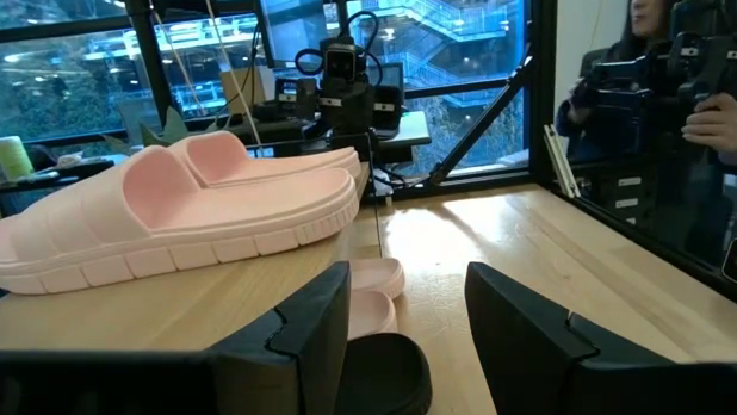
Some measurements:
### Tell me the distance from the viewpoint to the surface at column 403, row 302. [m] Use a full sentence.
The distance between the lens and the surface at column 403, row 302 is 0.422 m.

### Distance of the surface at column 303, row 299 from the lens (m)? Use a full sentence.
The distance between the lens and the surface at column 303, row 299 is 0.080 m.

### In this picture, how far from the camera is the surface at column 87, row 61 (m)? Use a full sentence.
Relative to the camera, the surface at column 87, row 61 sits at a depth of 2.843 m.

